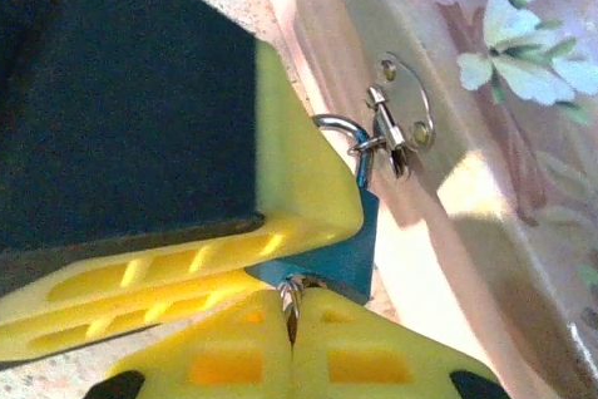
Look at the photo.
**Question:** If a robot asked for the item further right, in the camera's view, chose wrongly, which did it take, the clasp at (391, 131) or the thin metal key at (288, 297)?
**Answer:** the thin metal key

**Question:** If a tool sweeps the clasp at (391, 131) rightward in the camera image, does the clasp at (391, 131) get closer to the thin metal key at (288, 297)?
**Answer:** no

